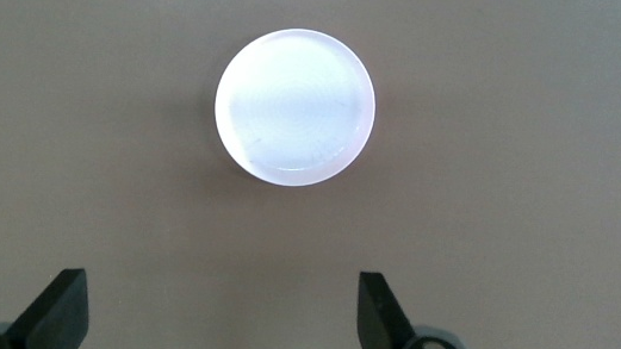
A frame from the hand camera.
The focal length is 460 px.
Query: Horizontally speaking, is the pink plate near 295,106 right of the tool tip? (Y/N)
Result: Y.
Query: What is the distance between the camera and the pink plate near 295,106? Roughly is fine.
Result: 0.55 m.
